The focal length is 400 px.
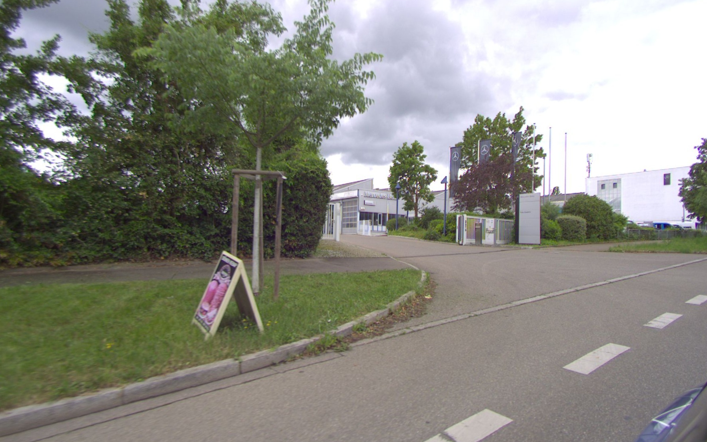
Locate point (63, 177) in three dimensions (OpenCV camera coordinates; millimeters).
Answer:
(-6507, -946, 8802)

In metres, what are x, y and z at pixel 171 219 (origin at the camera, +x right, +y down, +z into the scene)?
(-4.67, -0.04, 10.09)

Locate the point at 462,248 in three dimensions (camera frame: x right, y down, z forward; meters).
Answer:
(5.72, 1.40, 20.87)

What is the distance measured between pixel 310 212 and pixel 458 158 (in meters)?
25.7

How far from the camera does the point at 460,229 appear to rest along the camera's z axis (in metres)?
25.1

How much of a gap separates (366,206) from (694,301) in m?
43.0

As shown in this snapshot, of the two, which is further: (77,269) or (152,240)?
(152,240)

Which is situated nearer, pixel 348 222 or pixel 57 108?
pixel 57 108

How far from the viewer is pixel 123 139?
9.15 metres

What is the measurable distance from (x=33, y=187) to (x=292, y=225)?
626 centimetres

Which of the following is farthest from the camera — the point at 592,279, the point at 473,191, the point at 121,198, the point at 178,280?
the point at 473,191

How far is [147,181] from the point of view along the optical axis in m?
9.44

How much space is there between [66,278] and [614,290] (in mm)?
11530

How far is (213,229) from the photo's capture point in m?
10.7

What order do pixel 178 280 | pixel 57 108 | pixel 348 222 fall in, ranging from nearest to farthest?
pixel 178 280
pixel 57 108
pixel 348 222

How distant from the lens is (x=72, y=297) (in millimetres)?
5166

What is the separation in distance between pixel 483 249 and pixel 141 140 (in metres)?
16.7

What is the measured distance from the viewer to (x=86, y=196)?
28.9 ft

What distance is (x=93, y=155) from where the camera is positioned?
8875 mm

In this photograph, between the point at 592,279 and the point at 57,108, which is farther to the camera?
the point at 592,279

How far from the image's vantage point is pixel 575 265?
46.8 ft

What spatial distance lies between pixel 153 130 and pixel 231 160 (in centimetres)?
208

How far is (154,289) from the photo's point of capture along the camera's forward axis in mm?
6021
